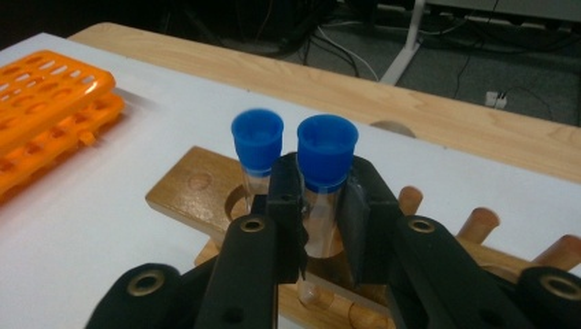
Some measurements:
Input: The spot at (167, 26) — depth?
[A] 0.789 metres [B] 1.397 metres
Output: B
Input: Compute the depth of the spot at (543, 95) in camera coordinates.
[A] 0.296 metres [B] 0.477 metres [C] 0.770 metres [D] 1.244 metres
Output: D
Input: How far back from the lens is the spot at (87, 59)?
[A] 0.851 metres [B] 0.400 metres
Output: B
